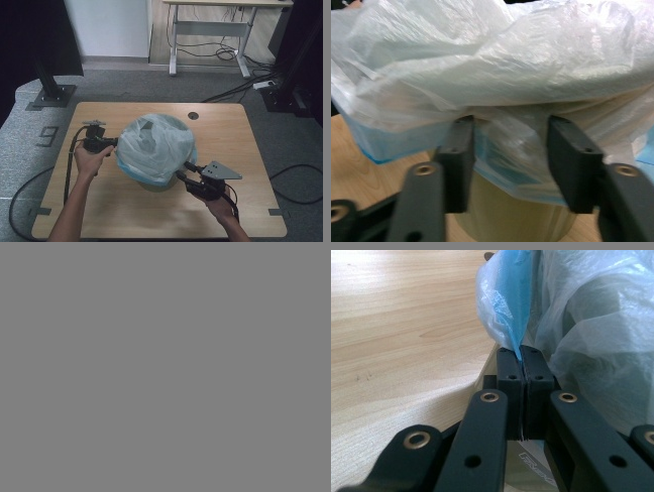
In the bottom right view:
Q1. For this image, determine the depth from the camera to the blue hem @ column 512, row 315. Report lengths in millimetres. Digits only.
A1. 115

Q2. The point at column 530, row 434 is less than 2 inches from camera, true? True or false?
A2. False

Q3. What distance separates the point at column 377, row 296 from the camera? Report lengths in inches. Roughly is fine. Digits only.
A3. 11

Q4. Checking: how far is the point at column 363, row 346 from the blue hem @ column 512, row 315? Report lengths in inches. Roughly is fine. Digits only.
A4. 8

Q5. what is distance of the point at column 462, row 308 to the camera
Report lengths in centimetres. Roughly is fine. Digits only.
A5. 33

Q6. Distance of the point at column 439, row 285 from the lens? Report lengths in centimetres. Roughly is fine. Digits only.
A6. 33

